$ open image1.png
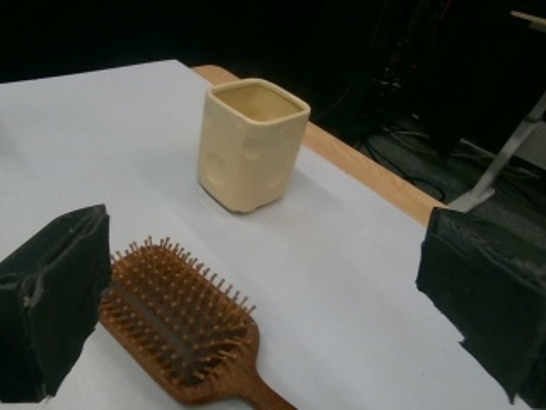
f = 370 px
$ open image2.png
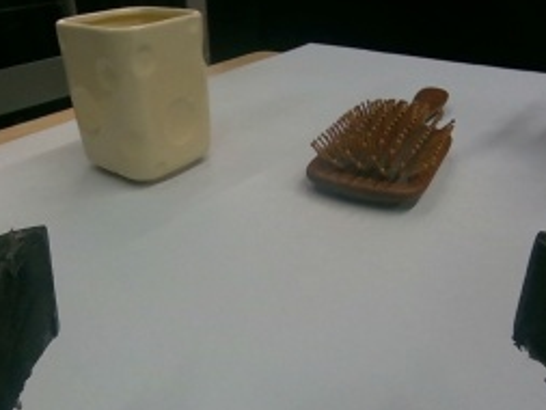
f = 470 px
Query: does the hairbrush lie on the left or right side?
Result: right
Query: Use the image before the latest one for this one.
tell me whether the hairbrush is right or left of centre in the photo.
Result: left
